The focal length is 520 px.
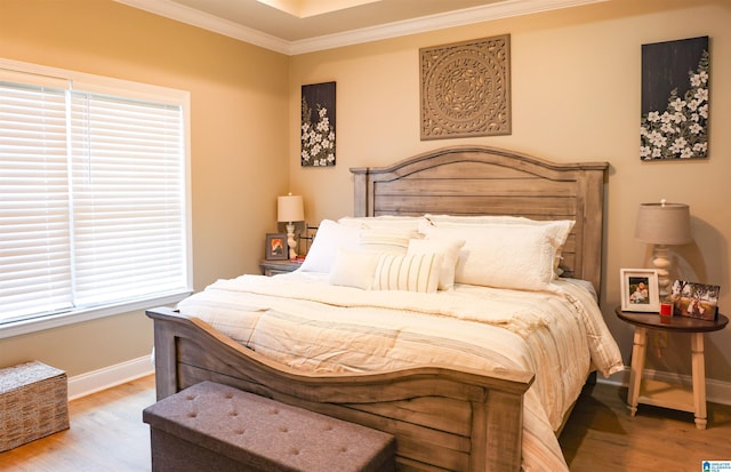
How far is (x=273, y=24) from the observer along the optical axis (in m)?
4.11

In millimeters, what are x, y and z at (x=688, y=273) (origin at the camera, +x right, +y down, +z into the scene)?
(1963, 229, 3184)

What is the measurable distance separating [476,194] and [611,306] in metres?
1.16

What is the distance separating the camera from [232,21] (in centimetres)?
400

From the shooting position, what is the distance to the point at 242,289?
2758mm

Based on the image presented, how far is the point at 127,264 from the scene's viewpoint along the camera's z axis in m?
3.53

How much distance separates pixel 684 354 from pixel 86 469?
11.1ft

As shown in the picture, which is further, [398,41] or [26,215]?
[398,41]

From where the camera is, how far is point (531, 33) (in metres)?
3.58

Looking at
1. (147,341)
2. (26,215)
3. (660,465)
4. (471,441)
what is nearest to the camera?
(471,441)

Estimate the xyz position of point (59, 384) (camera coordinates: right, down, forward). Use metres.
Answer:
(-1.63, 0.79, 2.79)

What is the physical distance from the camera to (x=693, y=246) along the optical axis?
316 cm

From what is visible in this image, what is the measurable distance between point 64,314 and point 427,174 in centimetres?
260

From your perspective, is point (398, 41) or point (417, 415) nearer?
point (417, 415)

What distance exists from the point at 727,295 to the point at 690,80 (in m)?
1.28

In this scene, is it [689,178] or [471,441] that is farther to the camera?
[689,178]

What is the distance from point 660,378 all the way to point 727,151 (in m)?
1.43

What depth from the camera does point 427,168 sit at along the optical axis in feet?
13.0

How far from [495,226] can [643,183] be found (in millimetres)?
967

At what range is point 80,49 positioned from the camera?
10.4 ft

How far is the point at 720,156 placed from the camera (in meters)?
3.05

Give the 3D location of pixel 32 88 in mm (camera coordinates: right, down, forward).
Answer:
(-1902, -842, 2990)

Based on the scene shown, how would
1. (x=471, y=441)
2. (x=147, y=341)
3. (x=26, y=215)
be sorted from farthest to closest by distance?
(x=147, y=341) → (x=26, y=215) → (x=471, y=441)
